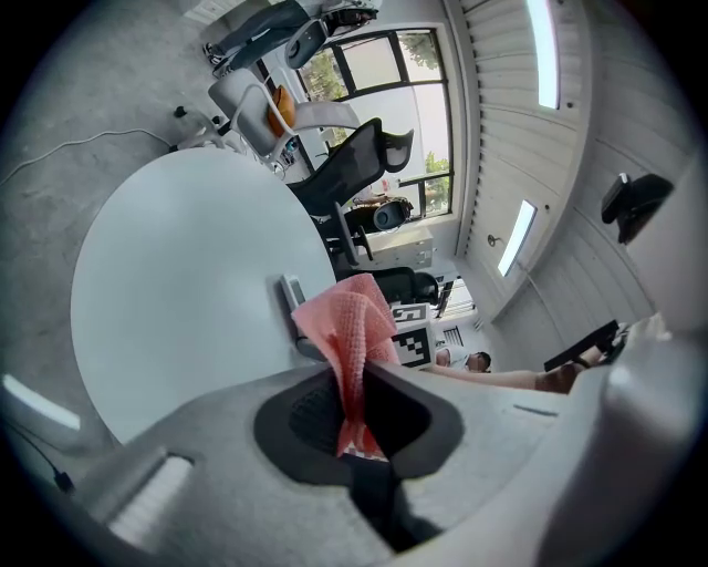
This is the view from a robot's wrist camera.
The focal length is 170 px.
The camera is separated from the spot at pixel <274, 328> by 21 cm.
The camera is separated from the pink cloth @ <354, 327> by 10 cm.
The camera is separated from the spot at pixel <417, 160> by 262 cm.
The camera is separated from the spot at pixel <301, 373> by 8 cm.
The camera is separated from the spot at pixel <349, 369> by 9 cm.
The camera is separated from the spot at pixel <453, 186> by 294 cm.
